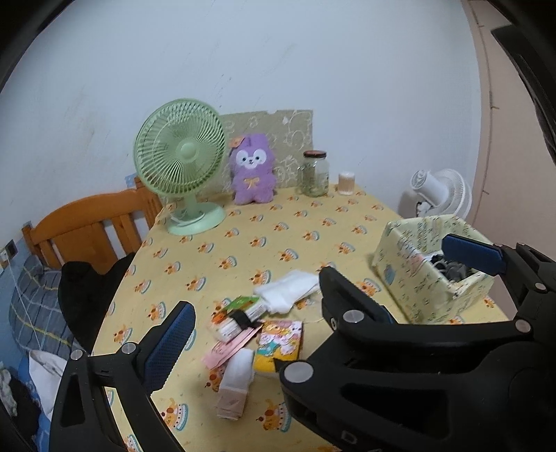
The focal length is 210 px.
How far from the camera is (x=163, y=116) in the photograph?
0.320 metres

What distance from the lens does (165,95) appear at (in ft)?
1.625

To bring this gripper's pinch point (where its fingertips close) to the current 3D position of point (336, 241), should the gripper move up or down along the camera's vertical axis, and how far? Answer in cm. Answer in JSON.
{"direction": "up", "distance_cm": 3.7}

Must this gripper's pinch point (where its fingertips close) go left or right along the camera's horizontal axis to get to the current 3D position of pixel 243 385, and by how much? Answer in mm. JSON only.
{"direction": "left", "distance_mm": 40}

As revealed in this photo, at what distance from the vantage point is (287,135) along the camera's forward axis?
0.659 metres

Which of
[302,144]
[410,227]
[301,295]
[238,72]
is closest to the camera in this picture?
[301,295]

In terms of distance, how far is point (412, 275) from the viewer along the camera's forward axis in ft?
0.810

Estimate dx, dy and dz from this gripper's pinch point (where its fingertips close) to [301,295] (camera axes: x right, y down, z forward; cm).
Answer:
(2.9, 3.7, 15.5)

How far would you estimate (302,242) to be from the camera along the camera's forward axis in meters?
0.454

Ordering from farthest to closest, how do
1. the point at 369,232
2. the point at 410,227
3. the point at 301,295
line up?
the point at 369,232 > the point at 410,227 > the point at 301,295

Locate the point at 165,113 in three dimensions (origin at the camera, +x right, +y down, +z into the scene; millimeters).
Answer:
(-225, -255, 319)

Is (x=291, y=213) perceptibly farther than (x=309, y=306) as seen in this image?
Yes

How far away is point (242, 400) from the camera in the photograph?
0.595 ft

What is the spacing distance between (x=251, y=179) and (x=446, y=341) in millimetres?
619

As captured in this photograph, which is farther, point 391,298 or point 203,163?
point 203,163

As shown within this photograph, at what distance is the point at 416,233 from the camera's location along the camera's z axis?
1.047 ft

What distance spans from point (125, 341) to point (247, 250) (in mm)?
296

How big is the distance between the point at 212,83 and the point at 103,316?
2.902ft

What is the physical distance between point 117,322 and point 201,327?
166 millimetres

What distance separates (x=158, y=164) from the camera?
1.173 feet

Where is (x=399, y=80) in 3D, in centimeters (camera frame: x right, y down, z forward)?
(48.2, -65.5, 57.3)

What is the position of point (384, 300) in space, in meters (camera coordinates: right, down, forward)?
(0.165, 0.091, 0.301)

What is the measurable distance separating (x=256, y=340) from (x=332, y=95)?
2.481ft

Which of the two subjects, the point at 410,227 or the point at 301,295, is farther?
the point at 410,227

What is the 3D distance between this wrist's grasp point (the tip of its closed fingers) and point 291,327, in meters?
0.140

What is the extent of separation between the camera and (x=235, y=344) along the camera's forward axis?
23.2 cm

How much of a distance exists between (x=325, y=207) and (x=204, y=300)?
418mm
